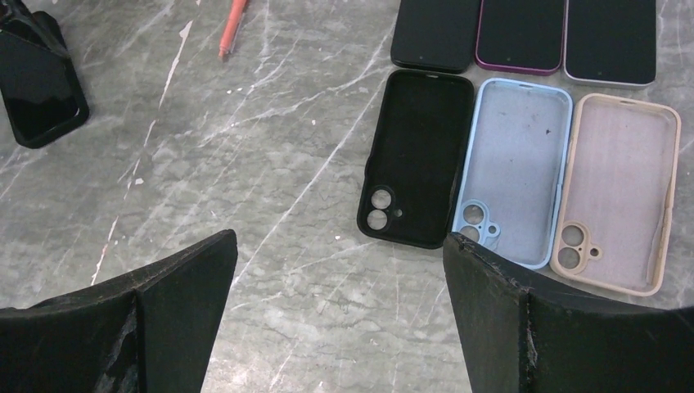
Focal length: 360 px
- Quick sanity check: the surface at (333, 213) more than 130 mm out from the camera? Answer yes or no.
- Yes
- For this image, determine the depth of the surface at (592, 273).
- Along the camera's viewing axis, the surface at (592, 273) is 26.8 cm out.
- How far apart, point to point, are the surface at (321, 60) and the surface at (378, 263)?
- The distance of the surface at (321, 60) from the surface at (378, 263) is about 19.8 cm.
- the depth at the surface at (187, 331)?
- The distance from the camera to the surface at (187, 331) is 10.6 cm.
